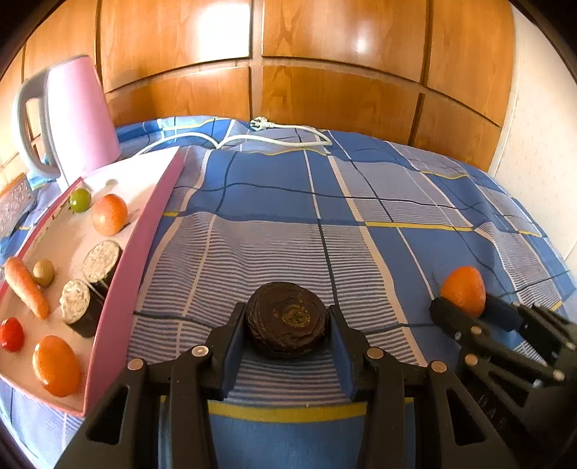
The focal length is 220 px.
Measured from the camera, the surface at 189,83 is 12.7 inches away.
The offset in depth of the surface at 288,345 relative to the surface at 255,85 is -10.2 inches.
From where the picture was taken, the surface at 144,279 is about 5.2 inches away.
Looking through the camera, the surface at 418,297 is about 5.3 inches away.
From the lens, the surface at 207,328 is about 4.4 inches away.
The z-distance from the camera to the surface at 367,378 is 2.5 inches.
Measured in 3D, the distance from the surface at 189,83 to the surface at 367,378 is 20.3 inches.
